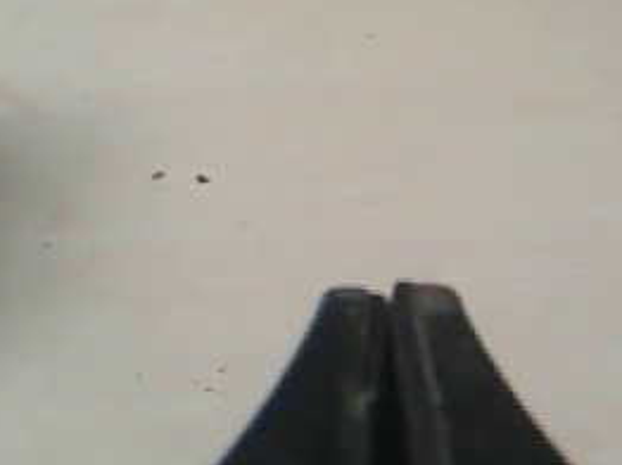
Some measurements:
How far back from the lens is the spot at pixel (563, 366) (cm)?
34.7
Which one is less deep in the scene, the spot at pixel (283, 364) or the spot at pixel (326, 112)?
spot at pixel (283, 364)
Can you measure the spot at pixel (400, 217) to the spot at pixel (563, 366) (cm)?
7.9
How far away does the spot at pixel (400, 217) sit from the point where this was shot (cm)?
39.6
